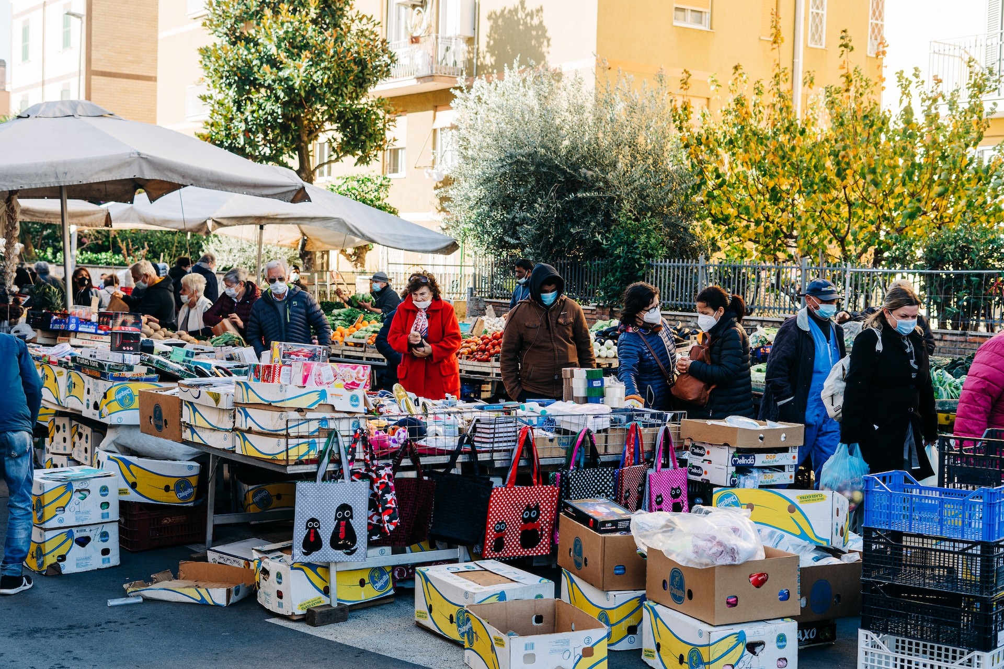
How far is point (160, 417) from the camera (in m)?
6.637
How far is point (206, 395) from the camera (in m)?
6.176
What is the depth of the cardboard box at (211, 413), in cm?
616.8
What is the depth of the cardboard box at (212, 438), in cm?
617.6
